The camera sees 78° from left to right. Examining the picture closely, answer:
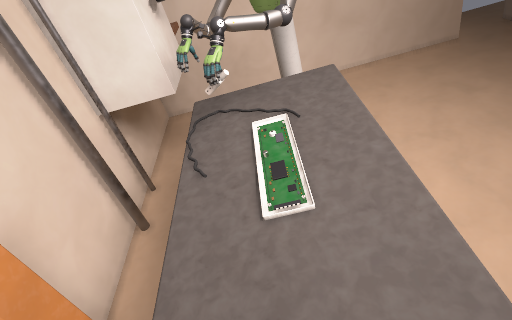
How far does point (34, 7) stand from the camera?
169.3 cm

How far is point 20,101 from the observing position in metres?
1.510

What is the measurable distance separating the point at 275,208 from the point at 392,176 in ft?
1.291

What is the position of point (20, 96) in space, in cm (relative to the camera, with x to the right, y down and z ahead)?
(-113.3, -30.5, 151.8)

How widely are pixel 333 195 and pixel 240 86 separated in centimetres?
252.6

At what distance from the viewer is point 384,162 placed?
3.553 ft

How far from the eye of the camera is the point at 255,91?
177.9 centimetres

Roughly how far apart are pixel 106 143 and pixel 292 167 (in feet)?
4.973

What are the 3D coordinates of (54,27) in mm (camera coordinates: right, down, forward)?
(-1132, -745, 1774)

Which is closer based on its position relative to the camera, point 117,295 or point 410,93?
point 117,295

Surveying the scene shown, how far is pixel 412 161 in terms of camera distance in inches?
80.56

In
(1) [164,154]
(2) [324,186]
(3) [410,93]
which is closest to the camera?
(2) [324,186]

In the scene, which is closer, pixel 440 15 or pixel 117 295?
pixel 117 295

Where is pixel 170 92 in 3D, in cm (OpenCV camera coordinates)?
(-55.7, -44.0, 205.7)

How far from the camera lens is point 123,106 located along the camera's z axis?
6.869 feet

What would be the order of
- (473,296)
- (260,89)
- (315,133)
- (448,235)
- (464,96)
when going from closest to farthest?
(473,296)
(448,235)
(315,133)
(260,89)
(464,96)

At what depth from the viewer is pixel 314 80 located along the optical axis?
169.6 centimetres

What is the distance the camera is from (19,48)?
1.438 metres

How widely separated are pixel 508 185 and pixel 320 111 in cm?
117.8

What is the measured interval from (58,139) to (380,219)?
165.2 centimetres

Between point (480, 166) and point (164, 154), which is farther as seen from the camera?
point (164, 154)

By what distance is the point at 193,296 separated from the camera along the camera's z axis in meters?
0.873

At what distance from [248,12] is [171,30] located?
0.889 m
